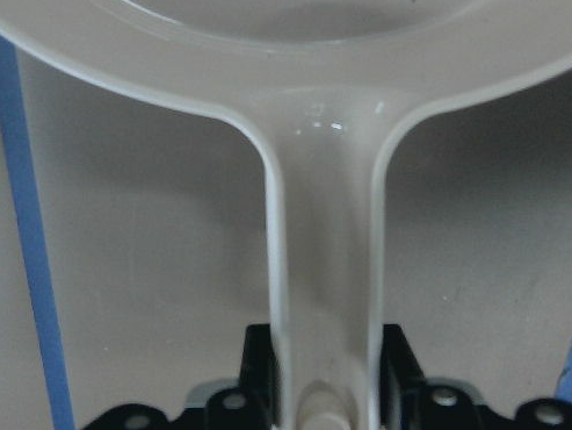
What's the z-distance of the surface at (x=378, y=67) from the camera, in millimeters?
The surface at (x=378, y=67) sits about 175 mm away.

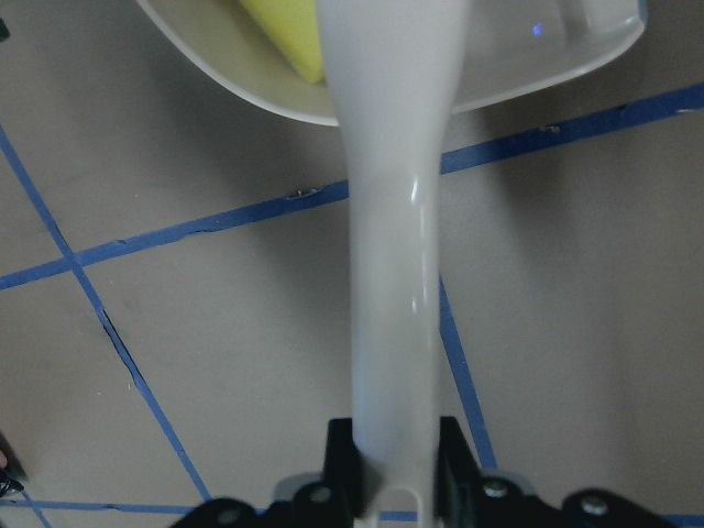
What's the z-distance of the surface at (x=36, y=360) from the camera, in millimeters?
The surface at (x=36, y=360) sits about 408 mm away.

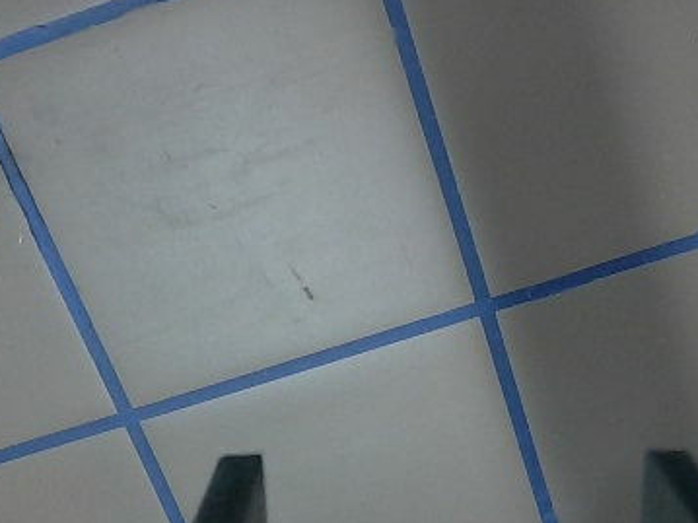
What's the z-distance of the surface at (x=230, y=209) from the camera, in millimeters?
The surface at (x=230, y=209) sits about 540 mm away.

